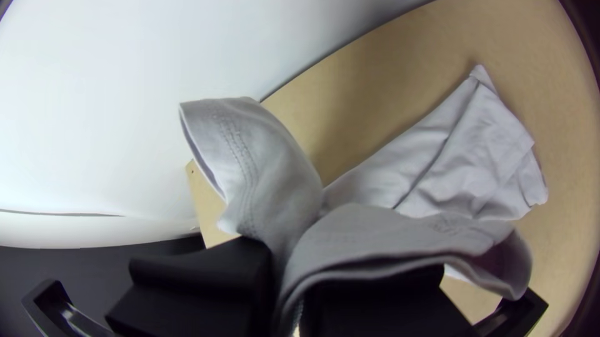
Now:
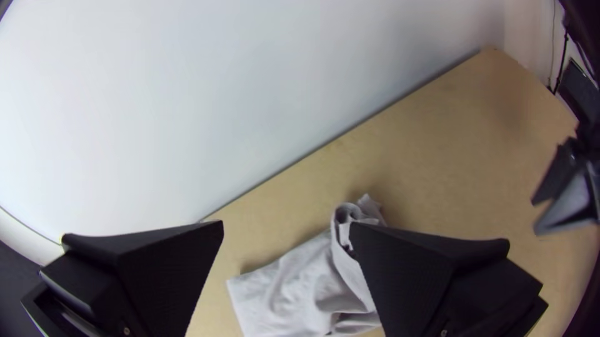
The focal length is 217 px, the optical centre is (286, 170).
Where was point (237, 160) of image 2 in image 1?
[302, 17]
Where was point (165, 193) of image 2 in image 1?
[192, 81]
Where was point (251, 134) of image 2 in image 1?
out of view
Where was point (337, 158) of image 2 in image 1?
[423, 24]
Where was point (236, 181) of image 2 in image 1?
[296, 49]
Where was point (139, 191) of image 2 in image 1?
[152, 88]
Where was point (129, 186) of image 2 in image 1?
[135, 84]
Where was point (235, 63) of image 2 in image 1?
out of view
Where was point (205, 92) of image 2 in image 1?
out of view
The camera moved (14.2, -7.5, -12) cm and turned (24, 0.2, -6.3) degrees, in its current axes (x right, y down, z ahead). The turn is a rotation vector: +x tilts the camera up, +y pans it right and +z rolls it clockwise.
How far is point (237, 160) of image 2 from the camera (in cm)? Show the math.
Match in image 1: (302, 17)
Lens distortion: too large to triangulate
Estimated depth ≈ 44.1 cm
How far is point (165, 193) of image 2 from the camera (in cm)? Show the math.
Match in image 1: (192, 81)
Lens distortion: too large to triangulate
Estimated depth ≈ 43.7 cm
